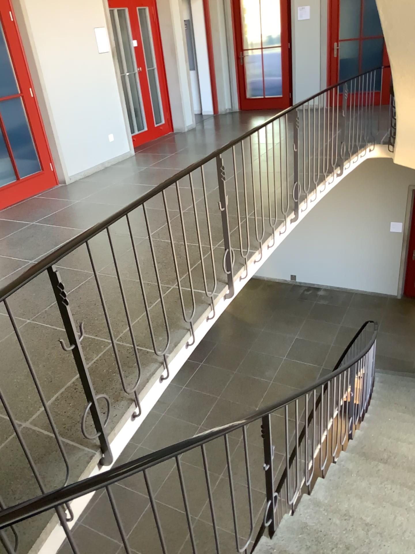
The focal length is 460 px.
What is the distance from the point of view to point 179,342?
8.75 feet

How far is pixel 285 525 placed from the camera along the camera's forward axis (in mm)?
2605

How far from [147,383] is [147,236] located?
770mm

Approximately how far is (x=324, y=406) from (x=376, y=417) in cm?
202

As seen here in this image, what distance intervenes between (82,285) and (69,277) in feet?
0.55

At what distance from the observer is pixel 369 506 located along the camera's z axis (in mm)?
3004

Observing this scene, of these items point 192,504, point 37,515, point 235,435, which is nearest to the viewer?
point 37,515

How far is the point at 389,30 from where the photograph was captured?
268 centimetres

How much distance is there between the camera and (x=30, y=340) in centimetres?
269

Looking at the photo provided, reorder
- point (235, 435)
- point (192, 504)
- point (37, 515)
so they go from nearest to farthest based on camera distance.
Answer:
point (37, 515)
point (192, 504)
point (235, 435)

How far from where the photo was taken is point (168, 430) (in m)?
2.61

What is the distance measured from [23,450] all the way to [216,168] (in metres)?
1.80

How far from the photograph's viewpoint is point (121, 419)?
6.94ft

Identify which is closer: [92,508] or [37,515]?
[37,515]

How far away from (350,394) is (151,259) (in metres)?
2.63

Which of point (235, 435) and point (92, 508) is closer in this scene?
point (92, 508)

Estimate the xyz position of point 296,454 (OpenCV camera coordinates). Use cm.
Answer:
(54, 111, 278)

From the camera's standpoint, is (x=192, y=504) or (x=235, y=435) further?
(x=235, y=435)

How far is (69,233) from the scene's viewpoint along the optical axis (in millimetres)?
4305

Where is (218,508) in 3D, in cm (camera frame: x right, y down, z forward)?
(5, 100, 193)

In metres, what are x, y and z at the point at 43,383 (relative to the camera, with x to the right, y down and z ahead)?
(-0.83, 0.57, 2.31)

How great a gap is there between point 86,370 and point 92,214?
2.66 m

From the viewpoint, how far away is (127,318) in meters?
2.82
